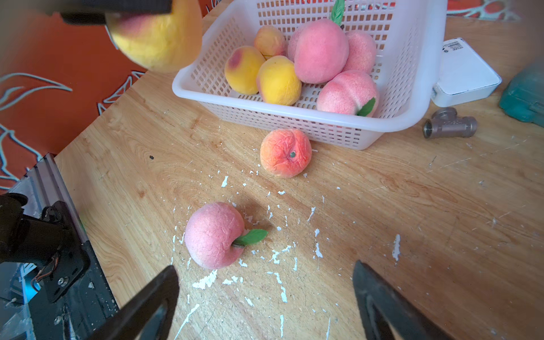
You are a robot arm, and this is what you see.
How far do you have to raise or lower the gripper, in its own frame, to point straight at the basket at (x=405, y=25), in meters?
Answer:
0.138 m up
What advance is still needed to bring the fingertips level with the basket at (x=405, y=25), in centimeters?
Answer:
29.3 cm
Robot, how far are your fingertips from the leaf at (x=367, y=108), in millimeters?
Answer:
227 mm
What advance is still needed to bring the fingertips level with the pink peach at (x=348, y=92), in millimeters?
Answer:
197 mm
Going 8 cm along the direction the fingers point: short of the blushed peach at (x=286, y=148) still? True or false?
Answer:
True
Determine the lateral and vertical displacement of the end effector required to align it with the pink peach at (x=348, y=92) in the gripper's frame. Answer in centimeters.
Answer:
10.4 cm to the right, then 5.7 cm up
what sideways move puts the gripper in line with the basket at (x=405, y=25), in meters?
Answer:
0.213 m to the right
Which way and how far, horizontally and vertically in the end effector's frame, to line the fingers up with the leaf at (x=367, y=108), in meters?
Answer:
0.126 m to the right, then 0.042 m up
